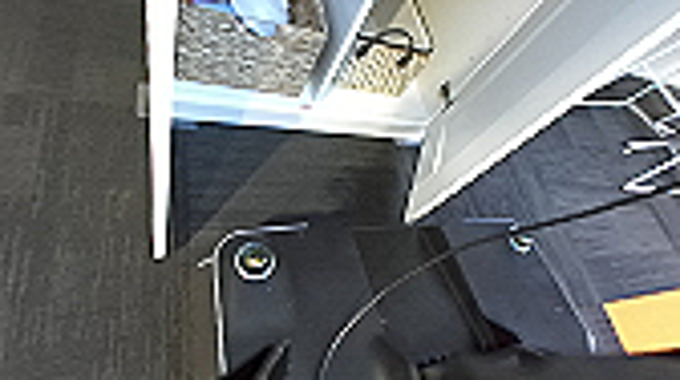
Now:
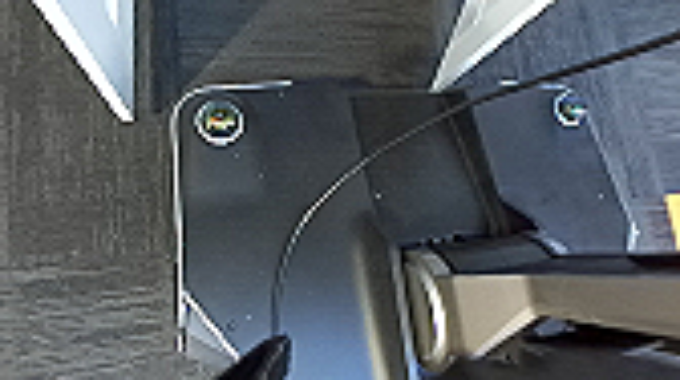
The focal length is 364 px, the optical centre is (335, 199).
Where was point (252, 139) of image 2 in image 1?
[281, 274]
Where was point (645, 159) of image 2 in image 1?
[580, 273]
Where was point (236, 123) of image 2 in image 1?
[269, 261]
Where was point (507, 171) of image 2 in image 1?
[485, 292]
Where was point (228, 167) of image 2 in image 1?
[263, 300]
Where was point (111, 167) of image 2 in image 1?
[117, 303]
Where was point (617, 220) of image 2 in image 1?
[575, 329]
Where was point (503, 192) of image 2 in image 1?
[487, 311]
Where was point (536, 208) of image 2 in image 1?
[513, 322]
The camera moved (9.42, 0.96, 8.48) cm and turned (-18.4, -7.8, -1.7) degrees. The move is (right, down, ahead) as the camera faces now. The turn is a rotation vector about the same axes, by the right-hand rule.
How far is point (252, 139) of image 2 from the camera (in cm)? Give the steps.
In image 1: (281, 274)
Lens distortion: small
With the camera's turn undone = (281, 274) rotated by (18.4, 7.8, 1.7) degrees = (331, 155)
Disparity in x = 331 − 252 = 79 px
Pixels from centre = 331 − 335 = -4 px
Depth = (focal length × move right − pixels from centre × move ahead) / disparity = (364 × 9.42 − (-4) × 8.48) / 79 = (3428.88 − (-33.92)) / 79 = 3462.8 / 79 = 43.8 cm
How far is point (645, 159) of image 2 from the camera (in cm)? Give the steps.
In image 1: (580, 273)
Lens distortion: small
With the camera's turn undone = (580, 273) rotated by (18.4, 7.8, 1.7) degrees = (654, 165)
Disparity in x = 654 − 645 = 9 px, too small to triangulate
Estimated depth ≈ 101.5 cm
